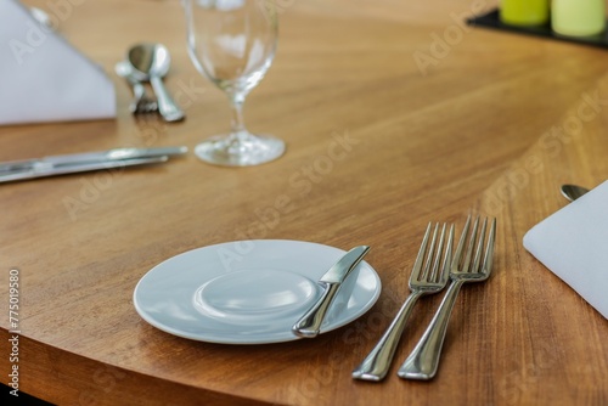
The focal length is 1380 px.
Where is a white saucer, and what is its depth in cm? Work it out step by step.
Pixel: (249, 291)
Edges: (133, 298), (378, 283)
Apparent span = sqrt((378 - 133)^2 + (298 - 283)^2) = 245 px
Actual span ≈ 16.3 cm
Distance = focal length * actual span / apparent span = 1380 * 16.3 / 245 = 91.8 cm
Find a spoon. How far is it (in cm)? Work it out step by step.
Pixel: (155, 74)
Edges: (141, 44), (175, 120)
Apparent span = sqrt((175 - 141)^2 + (120 - 44)^2) = 83 px
Actual span ≈ 9.0 cm
Distance = focal length * actual span / apparent span = 1380 * 9.0 / 83 = 149.6 cm
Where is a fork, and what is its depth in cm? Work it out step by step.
Pixel: (442, 317)
Edges: (412, 378), (493, 219)
Apparent span = sqrt((493 - 412)^2 + (378 - 219)^2) = 178 px
Actual span ≈ 11.2 cm
Distance = focal length * actual span / apparent span = 1380 * 11.2 / 178 = 86.8 cm
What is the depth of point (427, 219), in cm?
106.7
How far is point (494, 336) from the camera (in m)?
0.881
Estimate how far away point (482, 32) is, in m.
1.667
